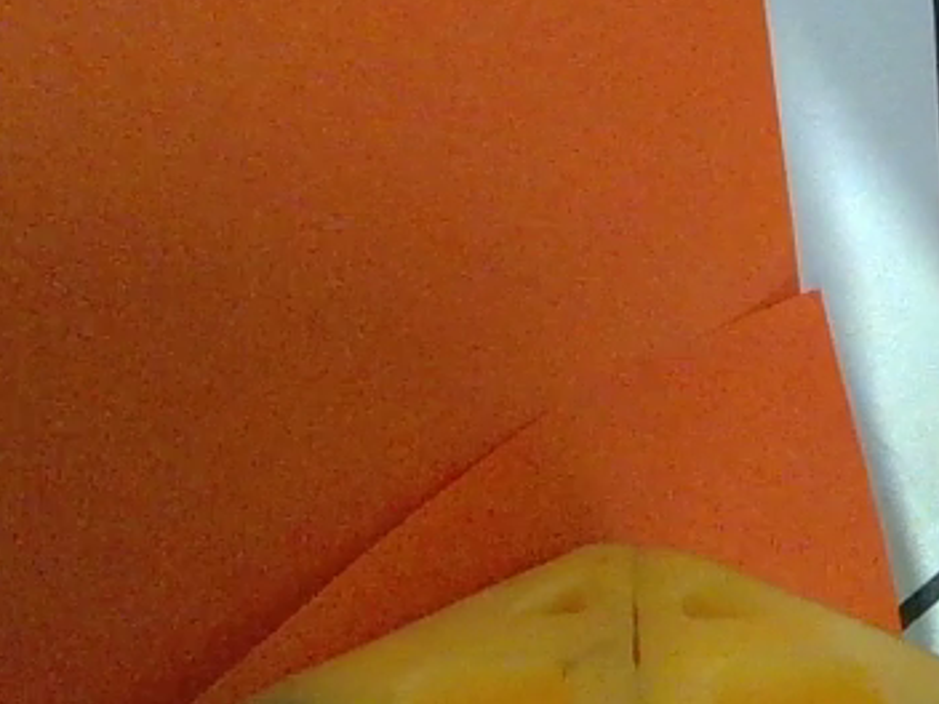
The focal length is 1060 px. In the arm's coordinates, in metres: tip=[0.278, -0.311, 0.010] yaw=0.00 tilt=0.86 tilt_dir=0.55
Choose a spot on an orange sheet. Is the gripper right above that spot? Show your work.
Orange sheet: at (713, 452)
Where the gripper would land: (595, 592)
Gap right in the image ~ 0.015 m
Gap up in the image ~ 0.011 m
Image right, in the arm's axes = (cos(yaw), sin(yaw)) = (cos(0.00), sin(0.00)) = (1.000, 0.000)
Image up, in the arm's axes = (-sin(yaw), cos(yaw)) = (0.000, 1.000)
Move = gap right * image right + gap up * image up = 0.015 * (1.000, 0.000) + 0.011 * (0.000, 1.000) = (0.015, 0.011) m
Goal = tip + move = (0.278, -0.311) + (0.015, 0.011) = (0.293, -0.300) m
Distance to move = sqrt(0.015**2 + 0.011**2) = 0.019 m
Lined up (within 0.02 m)? 0.019 < 0.02, so yes
